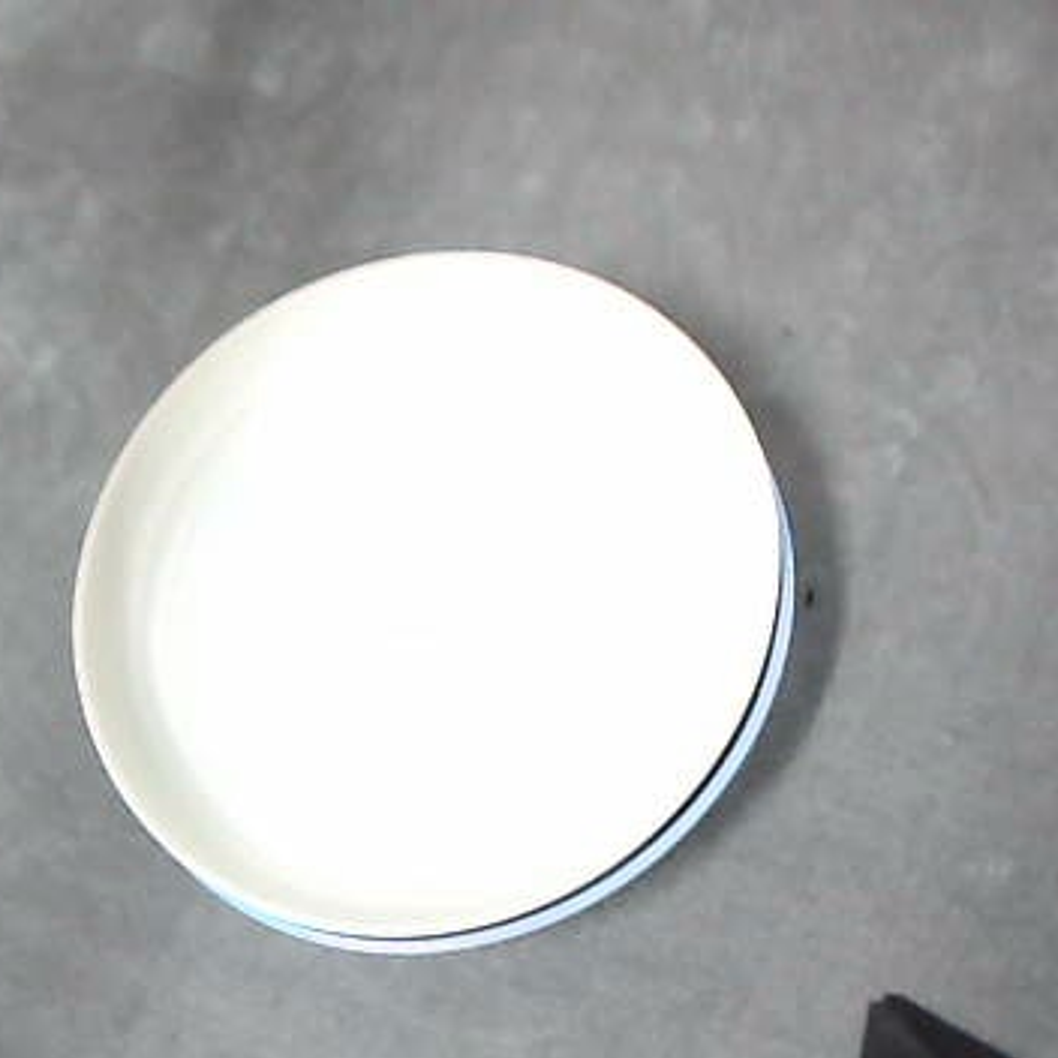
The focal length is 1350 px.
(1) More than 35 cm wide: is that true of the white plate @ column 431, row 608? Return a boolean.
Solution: False
